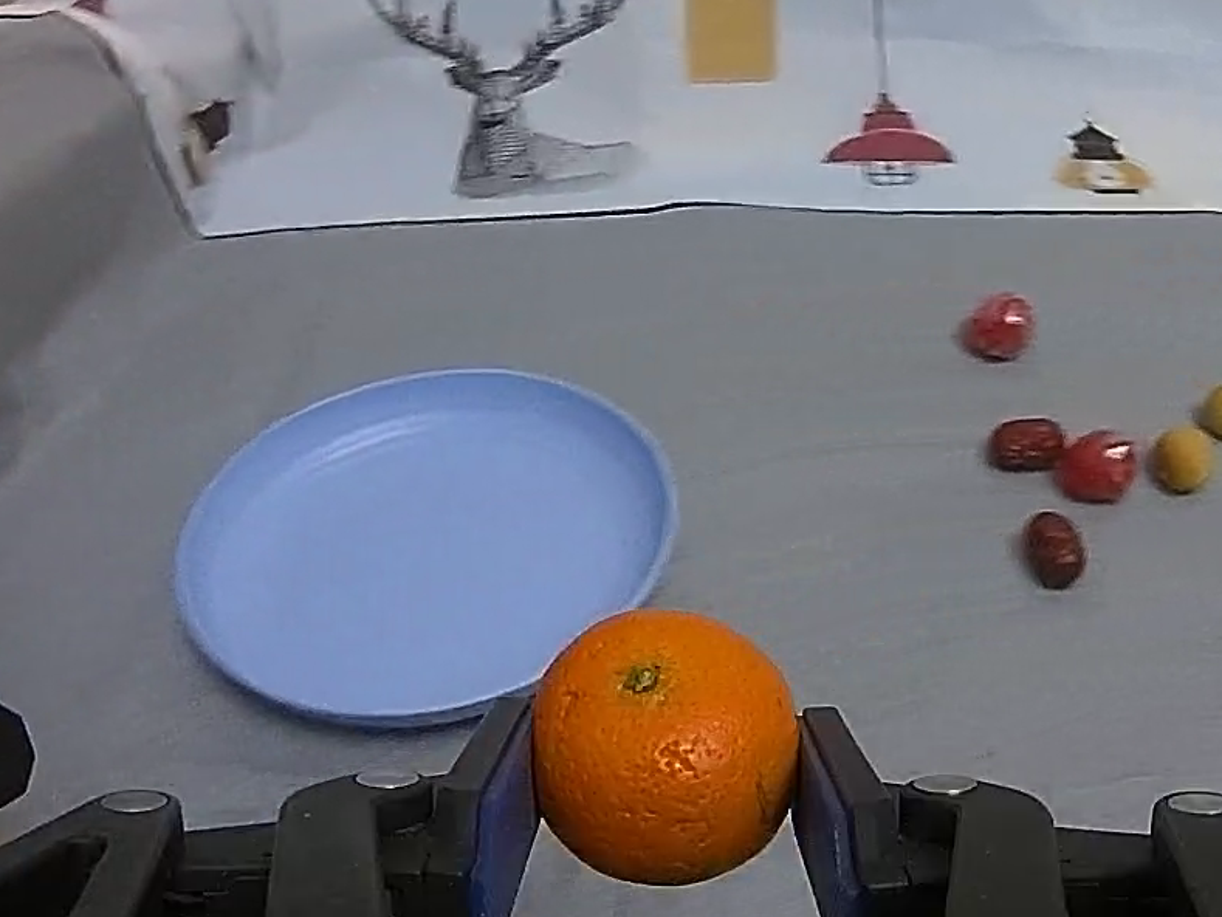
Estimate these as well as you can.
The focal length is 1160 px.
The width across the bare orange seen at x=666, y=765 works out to 3.1 centimeters.
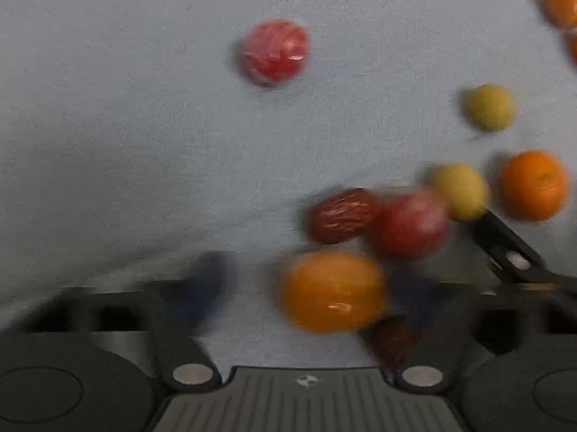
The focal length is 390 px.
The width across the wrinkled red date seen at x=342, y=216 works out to 2.1 centimeters.
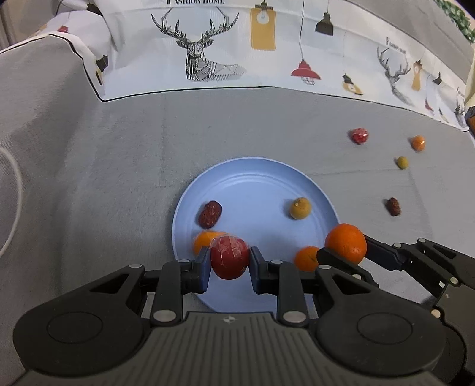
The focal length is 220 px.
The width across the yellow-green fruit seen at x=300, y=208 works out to 2.9 centimeters.
